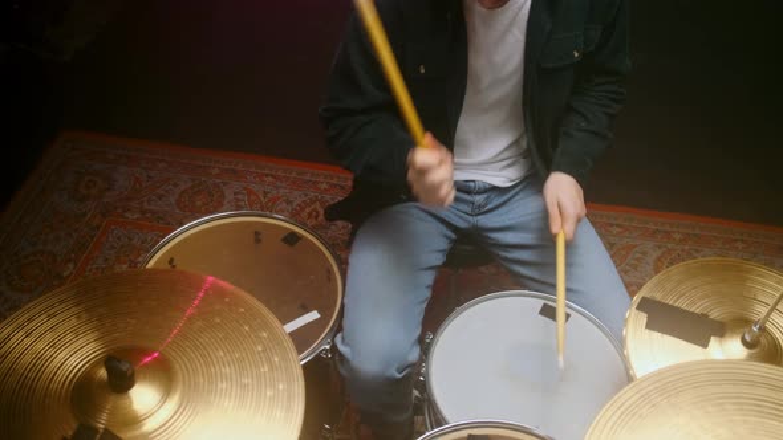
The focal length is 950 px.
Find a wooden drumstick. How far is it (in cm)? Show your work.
Pixel: (560, 297)
Edges: (560, 231), (560, 369)
Apparent size = 369 − 231 = 138 px
Physical size ≈ 24.2 cm
Depth = focal length × physical size ÷ apparent size = 950 × 24.2 ÷ 138 = 166.6 cm
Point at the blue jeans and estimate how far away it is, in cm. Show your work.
Pixel: (416, 265)
Edges: (336, 337), (588, 223)
Apparent size = √((588 − 336)² + (337 − 223)²) = 277 px
Physical size ≈ 53.2 cm
Depth = focal length × physical size ÷ apparent size = 950 × 53.2 ÷ 277 = 182.5 cm
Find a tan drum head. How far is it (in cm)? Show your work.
Pixel: (263, 269)
Edges: (178, 229), (340, 306)
Apparent size = √((340 − 178)² + (306 − 229)²) = 179 px
Physical size ≈ 34.9 cm
Depth = focal length × physical size ÷ apparent size = 950 × 34.9 ÷ 179 = 185.2 cm
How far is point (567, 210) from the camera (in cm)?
180.6
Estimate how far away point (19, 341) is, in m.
1.439
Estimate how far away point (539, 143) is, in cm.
189.3
